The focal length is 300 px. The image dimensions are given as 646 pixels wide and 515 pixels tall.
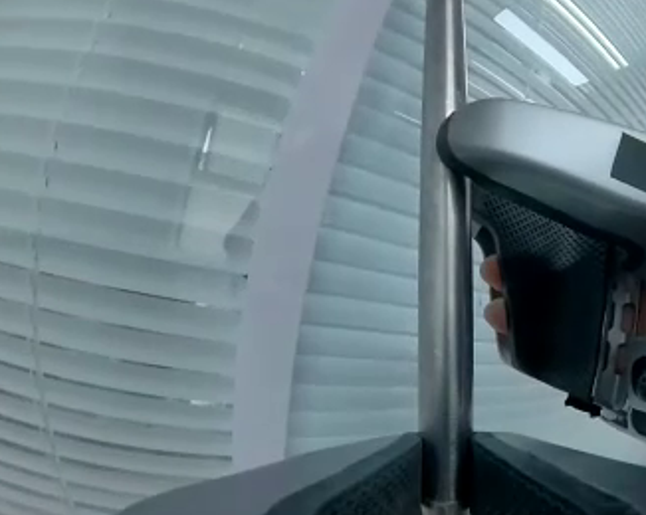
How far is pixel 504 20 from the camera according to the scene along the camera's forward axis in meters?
0.250

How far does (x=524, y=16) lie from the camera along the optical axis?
0.248 m

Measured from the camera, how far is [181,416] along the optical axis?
0.264m

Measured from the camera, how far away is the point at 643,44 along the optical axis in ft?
0.806

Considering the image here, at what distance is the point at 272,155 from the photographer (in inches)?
10.10

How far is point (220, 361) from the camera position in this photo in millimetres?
264
